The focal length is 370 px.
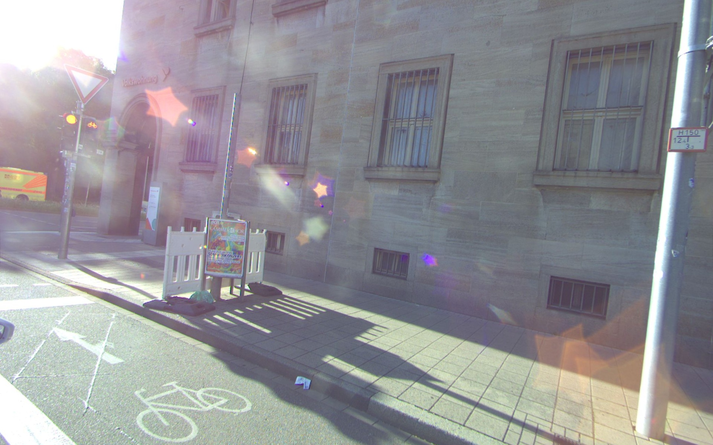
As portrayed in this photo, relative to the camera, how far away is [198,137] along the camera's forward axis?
36.3 ft

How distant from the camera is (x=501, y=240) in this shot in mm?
6482

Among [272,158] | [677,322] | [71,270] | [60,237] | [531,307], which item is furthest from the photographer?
[60,237]

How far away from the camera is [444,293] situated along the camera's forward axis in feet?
22.7

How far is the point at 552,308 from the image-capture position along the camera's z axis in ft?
20.2

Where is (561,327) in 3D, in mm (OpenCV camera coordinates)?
(3283, 1483, 5921)

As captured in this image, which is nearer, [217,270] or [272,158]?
[217,270]

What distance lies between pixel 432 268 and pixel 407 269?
582 mm

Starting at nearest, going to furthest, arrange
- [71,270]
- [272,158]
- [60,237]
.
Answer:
[71,270] < [272,158] < [60,237]

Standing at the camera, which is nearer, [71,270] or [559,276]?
[559,276]

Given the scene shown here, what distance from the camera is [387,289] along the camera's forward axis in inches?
298

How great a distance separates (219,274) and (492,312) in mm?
4663

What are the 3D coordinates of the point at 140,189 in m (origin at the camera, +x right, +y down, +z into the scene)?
(-8.65, -1.65, 14.58)

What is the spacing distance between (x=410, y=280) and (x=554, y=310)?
2.55 meters

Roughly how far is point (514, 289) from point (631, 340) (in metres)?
1.74

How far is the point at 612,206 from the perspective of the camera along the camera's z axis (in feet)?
18.7

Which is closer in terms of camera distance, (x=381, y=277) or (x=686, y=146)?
(x=686, y=146)

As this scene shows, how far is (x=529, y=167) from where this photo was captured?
20.6 ft

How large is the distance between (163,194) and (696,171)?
12156 millimetres

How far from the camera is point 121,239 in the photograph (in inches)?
501

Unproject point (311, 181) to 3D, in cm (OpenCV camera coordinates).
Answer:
(-111, -116, 875)

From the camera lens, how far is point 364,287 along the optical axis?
25.7ft

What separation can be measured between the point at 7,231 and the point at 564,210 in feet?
54.8
